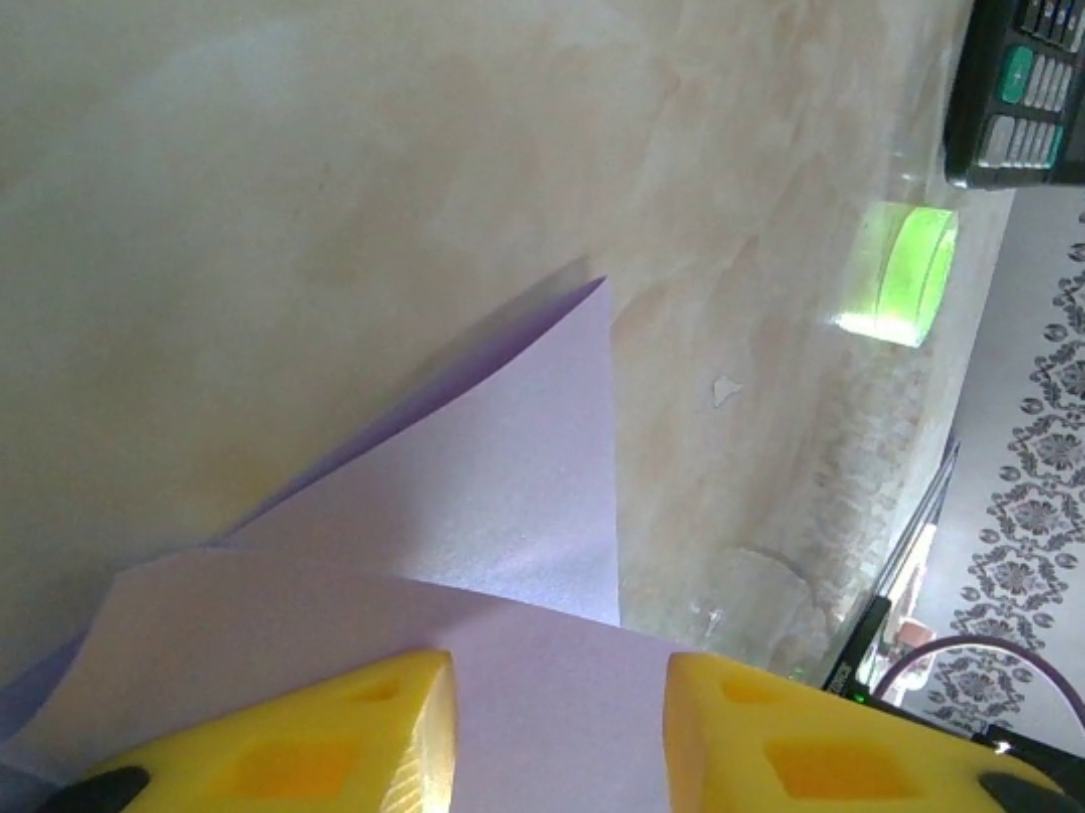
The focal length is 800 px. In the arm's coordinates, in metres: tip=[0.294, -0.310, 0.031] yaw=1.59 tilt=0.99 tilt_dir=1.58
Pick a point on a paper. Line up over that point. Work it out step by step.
Paper: at (200, 634)
Spot straight below the gripper: (474, 646)
Offset right in the picture ≈ -0.032 m
Offset up in the picture ≈ 0.024 m
Picture right, in the arm's axes = (cos(yaw), sin(yaw)) = (cos(1.59), sin(1.59)) = (-0.019, 1.000)
Picture up, in the arm's axes = (-sin(yaw), cos(yaw)) = (-1.000, -0.019)
Move = offset right × picture right + offset up × picture up = -0.032 × (-0.019, 1.000) + 0.024 × (-1.000, -0.019) = (-0.023, -0.032) m
Goal = tip + move = (0.294, -0.310) + (-0.023, -0.032) = (0.271, -0.342) m
Length of the move = √((-0.023)² + (-0.032)²) = 0.039 m
Already lined up (within 0.02 m)? 0.039 ≥ 0.02, so no
